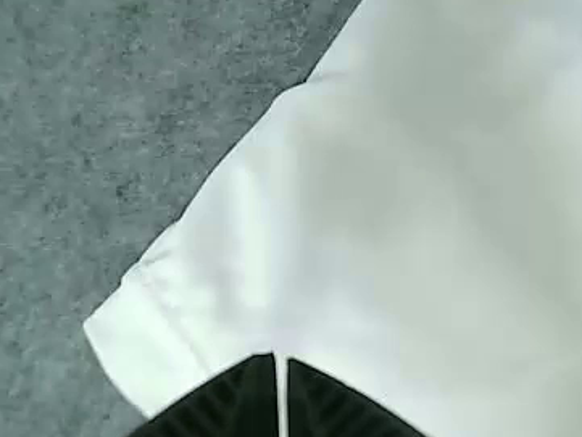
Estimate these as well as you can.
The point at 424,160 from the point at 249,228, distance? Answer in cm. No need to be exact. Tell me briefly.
Taking depth into account, the point at 424,160 and the point at 249,228 are 6 centimeters apart.

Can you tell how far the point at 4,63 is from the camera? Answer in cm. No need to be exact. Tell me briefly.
Along the camera's viewing axis, the point at 4,63 is 30 centimeters out.

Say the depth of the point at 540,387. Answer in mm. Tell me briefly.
Along the camera's viewing axis, the point at 540,387 is 217 millimeters out.

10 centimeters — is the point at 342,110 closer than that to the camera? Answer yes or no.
No.

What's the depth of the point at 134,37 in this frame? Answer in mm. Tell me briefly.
The point at 134,37 is at a depth of 280 millimeters.

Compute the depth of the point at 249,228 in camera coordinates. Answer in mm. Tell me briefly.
The point at 249,228 has a depth from the camera of 254 millimeters.

